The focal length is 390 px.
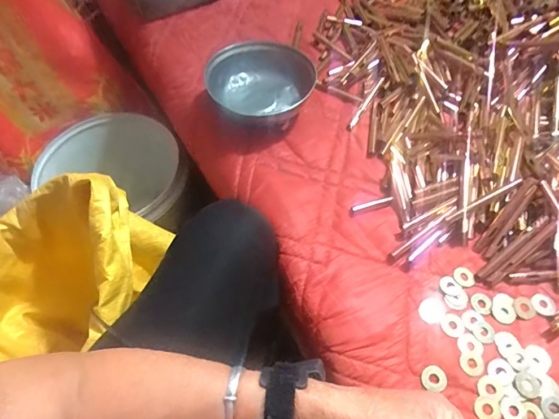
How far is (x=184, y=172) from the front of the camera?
686 millimetres

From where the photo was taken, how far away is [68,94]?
2.488ft

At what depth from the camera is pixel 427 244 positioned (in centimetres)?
42.2

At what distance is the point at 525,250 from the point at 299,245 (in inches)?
9.08

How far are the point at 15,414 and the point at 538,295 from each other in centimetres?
45.4

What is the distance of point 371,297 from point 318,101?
282 millimetres

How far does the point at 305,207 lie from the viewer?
451 millimetres

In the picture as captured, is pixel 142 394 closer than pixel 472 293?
Yes

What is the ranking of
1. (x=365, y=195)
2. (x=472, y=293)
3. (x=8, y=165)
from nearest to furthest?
(x=472, y=293)
(x=365, y=195)
(x=8, y=165)

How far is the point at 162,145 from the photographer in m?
0.89

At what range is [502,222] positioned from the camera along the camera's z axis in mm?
416

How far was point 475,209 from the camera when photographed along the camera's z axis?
16.65 inches

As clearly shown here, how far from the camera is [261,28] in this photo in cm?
64.1

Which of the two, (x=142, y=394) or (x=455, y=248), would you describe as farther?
(x=455, y=248)

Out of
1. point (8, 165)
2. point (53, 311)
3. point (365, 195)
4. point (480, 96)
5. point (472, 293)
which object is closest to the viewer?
point (472, 293)

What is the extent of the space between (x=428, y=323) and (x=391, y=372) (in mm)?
62

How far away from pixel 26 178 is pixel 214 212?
0.59 m

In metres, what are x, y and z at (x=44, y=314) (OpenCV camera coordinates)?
(-0.373, 0.166, 0.623)

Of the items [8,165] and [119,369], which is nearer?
[119,369]

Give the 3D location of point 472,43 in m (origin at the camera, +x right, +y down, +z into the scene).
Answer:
(0.284, -0.244, 0.576)

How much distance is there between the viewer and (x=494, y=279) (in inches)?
15.89

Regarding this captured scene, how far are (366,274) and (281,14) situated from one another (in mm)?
469

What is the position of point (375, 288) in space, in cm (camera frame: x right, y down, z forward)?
(9.7, 8.0, 39.8)
